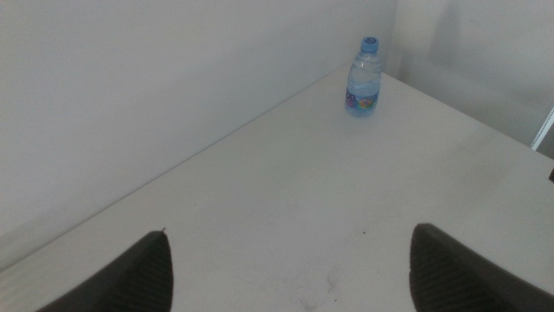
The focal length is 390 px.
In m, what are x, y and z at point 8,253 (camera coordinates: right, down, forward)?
(-0.417, 0.150, 0.608)

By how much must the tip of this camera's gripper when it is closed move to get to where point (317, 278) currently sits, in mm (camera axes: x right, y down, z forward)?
(57, 154, 477)

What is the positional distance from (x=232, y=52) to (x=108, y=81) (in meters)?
0.227

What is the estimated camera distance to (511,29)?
0.800 m

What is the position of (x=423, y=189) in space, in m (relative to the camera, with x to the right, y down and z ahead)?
(0.256, 0.057, 0.687)

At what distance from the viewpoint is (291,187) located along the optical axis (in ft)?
2.380

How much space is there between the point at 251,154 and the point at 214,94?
139 mm

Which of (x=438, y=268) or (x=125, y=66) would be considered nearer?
(x=438, y=268)

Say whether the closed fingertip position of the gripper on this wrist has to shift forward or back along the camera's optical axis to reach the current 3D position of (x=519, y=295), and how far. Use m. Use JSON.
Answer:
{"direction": "back", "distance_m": 0.043}

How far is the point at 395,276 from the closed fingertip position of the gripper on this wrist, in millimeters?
519

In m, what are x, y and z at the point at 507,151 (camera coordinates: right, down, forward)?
(0.431, -0.010, 0.738)

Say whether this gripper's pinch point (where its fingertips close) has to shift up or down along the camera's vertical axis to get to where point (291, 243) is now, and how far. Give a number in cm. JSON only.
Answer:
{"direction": "down", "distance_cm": 11.1}

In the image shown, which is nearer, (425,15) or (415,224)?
(415,224)

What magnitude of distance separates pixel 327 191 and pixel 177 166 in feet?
0.970

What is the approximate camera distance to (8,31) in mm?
446

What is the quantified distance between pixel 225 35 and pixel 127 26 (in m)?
0.178

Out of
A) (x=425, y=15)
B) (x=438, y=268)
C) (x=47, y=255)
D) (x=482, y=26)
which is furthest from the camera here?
(x=425, y=15)

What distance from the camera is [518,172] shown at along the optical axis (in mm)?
700

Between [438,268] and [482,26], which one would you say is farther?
[482,26]

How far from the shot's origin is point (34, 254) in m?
0.644

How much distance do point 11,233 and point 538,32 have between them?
3.250 ft

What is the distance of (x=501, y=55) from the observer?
84.4 cm

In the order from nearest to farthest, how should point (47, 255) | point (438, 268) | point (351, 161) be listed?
point (438, 268), point (47, 255), point (351, 161)

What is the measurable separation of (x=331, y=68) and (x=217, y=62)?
1.124 feet

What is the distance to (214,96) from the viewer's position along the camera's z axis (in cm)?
74.0

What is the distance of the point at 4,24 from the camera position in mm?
440

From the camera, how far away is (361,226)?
652 mm
